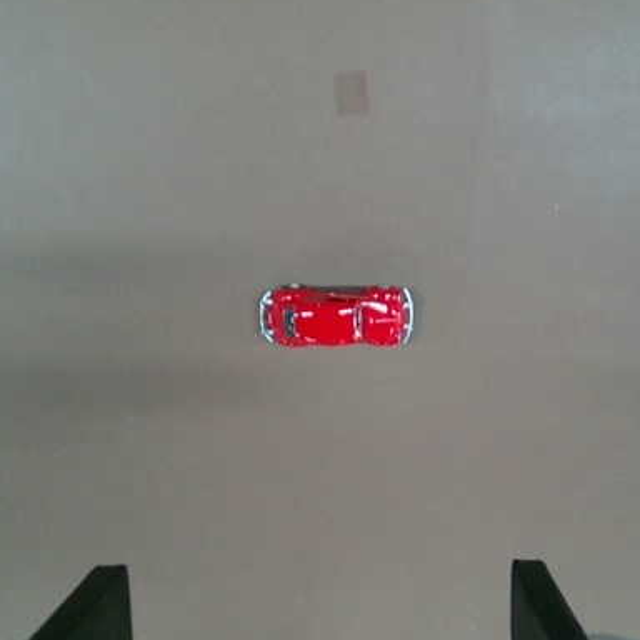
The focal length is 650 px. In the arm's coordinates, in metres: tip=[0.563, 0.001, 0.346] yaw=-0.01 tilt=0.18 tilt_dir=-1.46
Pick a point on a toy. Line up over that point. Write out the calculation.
Toy: pixel (335, 317)
Going straight down, the gripper lands at: (341, 295)
Offset right in the image ≈ -0.005 m
Offset up in the image ≈ -0.015 m
Image right, in the arm's axes = (cos(yaw), sin(yaw)) = (cos(-0.01), sin(-0.01)) = (1.000, -0.010)
Image up, in the arm's axes = (-sin(yaw), cos(yaw)) = (0.010, 1.000)
Move = offset right * image right + offset up * image up = -0.005 * (1.000, -0.010) + (-0.015) * (0.010, 1.000) = (-0.005, -0.015) m
New position = tip + move = (0.563, 0.001) + (-0.005, -0.015) = (0.558, -0.014) m
Length of the move = sqrt((-0.005)^2 + (-0.015)^2) = 0.016 m
Lined up before moving (within 0.02 m)? 0.016 < 0.02, so yes
